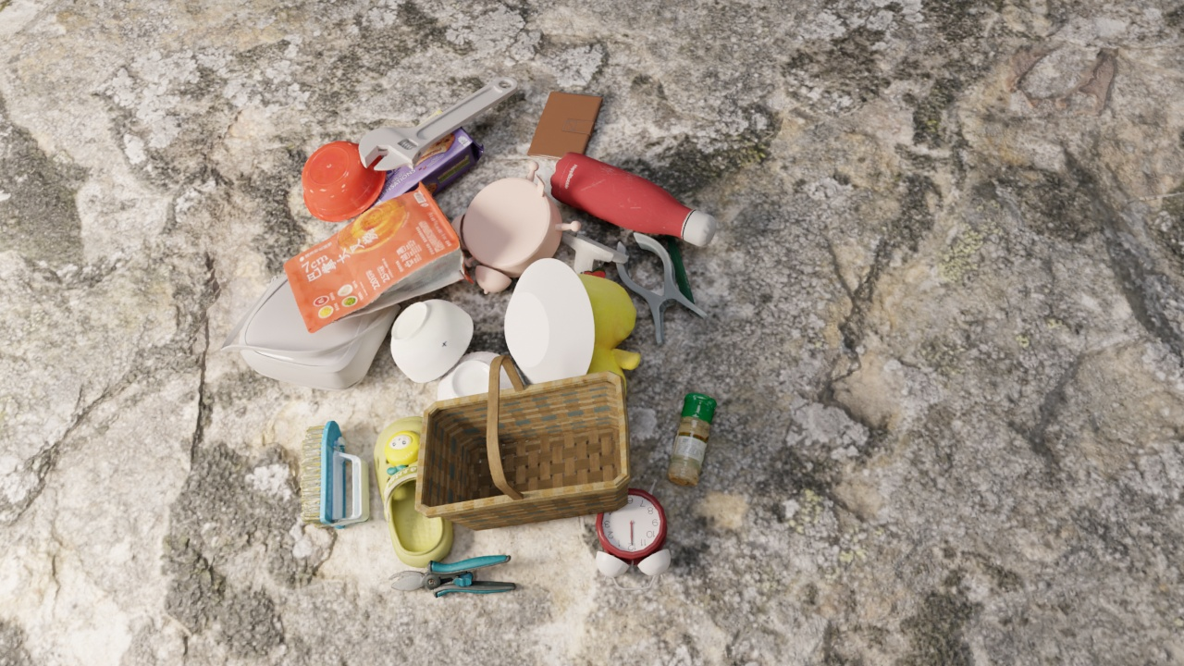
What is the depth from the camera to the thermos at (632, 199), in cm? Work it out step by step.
Edges: (554, 170), (713, 236)
True size across the line of sight ~ 23.5 cm
Size in pixels = sqrt((713 - 554)**2 + (236 - 170)**2) = 172 px
Focal length ~ 850 px
Depth = focal length * true size / size in pixels = 850 * 23.5 / 172 = 116.1 cm
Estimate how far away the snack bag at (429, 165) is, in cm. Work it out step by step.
Edges: (377, 202), (476, 141)
True size across the line of sight ~ 16.9 cm
Size in pixels = sqrt((476 - 377)**2 + (202 - 141)**2) = 116 px
Depth = focal length * true size / size in pixels = 850 * 16.9 / 116 = 123.8 cm
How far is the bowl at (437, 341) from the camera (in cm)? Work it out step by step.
Edges: (432, 299), (432, 381)
True size across the line of sight ~ 10.6 cm
Size in pixels = 381 - 299 = 82 px
Depth = focal length * true size / size in pixels = 850 * 10.6 / 82 = 109.9 cm
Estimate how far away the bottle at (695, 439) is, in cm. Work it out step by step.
Edges: (703, 393), (681, 485)
True size across the line of sight ~ 11.6 cm
Size in pixels = sqrt((703 - 681)**2 + (485 - 393)**2) = 95 px
Depth = focal length * true size / size in pixels = 850 * 11.6 / 95 = 103.8 cm
